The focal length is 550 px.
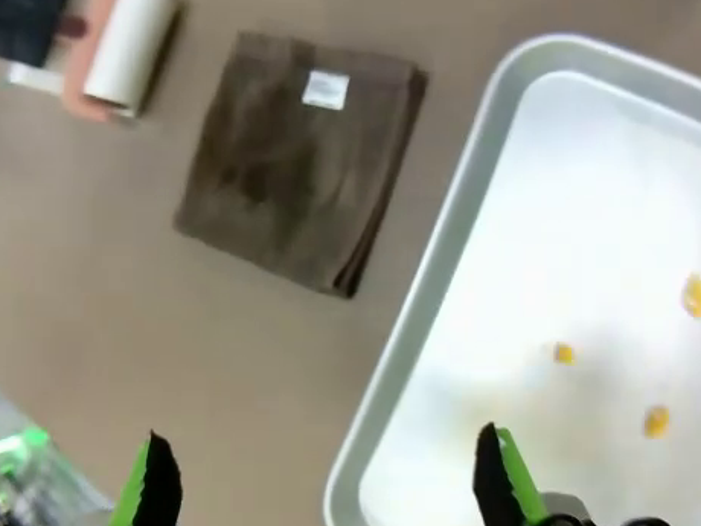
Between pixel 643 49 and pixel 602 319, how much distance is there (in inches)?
6.76

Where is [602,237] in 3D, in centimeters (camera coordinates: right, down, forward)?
(15.1, -1.6, 31.2)

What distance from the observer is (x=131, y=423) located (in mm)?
443

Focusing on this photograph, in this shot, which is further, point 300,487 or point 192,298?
point 192,298

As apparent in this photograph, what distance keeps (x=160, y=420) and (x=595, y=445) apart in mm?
331

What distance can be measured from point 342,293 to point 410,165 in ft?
0.31

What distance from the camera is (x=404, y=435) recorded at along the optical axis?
1.145 ft

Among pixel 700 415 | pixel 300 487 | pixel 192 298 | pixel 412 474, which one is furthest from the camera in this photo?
pixel 192 298

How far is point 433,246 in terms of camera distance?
32.3 centimetres

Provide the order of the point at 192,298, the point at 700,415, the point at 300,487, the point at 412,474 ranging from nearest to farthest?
the point at 700,415, the point at 412,474, the point at 300,487, the point at 192,298

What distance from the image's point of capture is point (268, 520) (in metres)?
0.39

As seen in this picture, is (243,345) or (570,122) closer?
(570,122)

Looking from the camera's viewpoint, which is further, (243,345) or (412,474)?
(243,345)

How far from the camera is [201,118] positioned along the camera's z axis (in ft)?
1.41

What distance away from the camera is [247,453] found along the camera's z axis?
398mm

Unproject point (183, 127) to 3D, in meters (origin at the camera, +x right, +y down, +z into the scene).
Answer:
(-0.135, -0.112, 0.436)

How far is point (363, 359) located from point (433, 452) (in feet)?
0.25

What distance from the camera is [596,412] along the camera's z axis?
307mm

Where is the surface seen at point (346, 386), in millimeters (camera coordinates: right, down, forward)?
(-2, 83, 371)

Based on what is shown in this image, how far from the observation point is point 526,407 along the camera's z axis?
1.060 feet

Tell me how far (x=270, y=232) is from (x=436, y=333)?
0.13 m

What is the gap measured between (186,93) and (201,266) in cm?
14.6

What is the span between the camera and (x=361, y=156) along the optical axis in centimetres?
36.3
